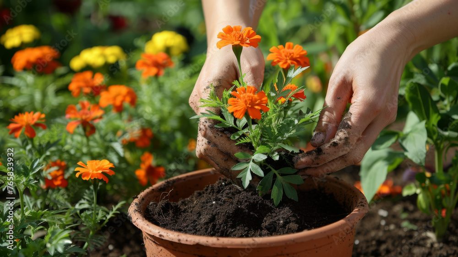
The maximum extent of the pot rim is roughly 0.253 metres.
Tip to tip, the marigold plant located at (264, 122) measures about 0.220 metres.
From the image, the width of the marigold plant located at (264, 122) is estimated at 0.154 metres.
